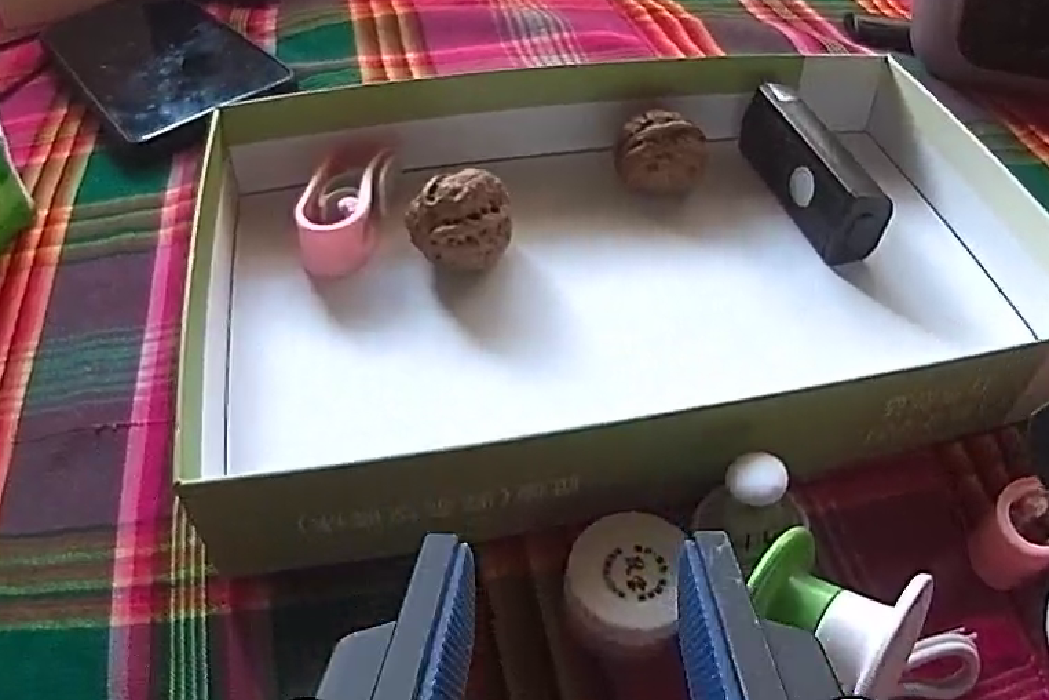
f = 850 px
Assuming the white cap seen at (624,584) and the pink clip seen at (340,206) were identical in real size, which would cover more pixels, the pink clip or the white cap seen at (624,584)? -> the white cap
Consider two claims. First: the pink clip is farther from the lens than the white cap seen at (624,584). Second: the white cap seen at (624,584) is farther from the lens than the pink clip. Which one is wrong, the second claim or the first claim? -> the second claim
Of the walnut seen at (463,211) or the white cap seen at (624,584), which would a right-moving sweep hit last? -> the white cap
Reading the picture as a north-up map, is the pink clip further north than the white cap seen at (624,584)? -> yes
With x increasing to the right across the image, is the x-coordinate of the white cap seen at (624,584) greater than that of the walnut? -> yes
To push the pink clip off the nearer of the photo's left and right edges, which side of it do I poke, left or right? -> right
